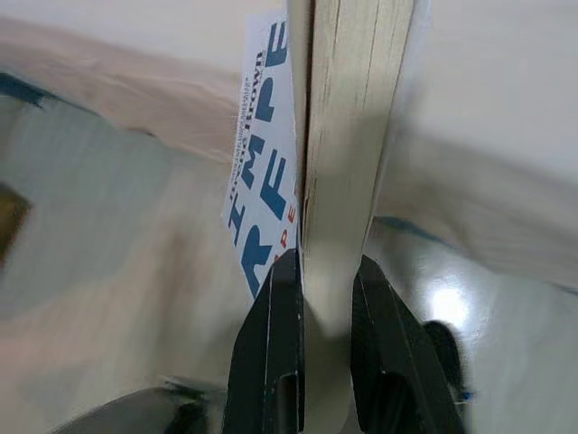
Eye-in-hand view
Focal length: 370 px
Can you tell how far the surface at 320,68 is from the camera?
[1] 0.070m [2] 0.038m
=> 1
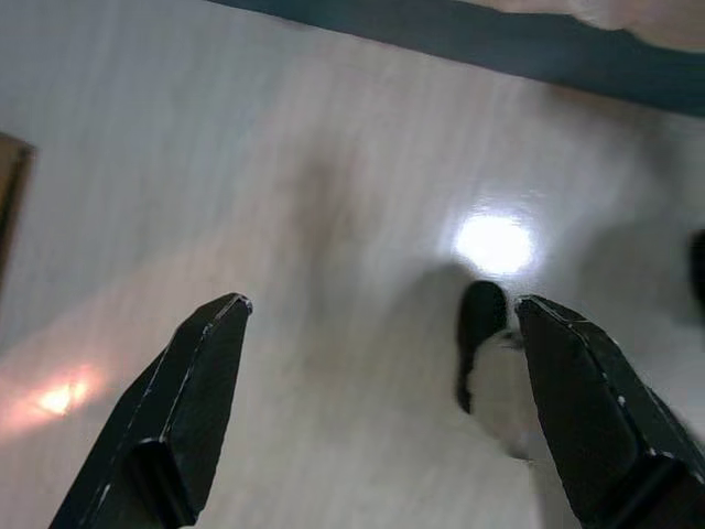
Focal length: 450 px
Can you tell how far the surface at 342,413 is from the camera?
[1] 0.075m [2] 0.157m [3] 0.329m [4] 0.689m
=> 4
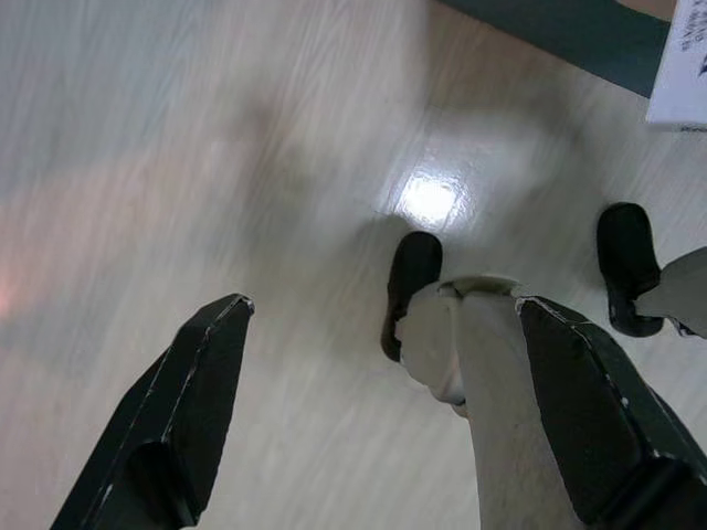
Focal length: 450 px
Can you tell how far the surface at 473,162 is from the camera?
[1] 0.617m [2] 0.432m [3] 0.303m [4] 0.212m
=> 1
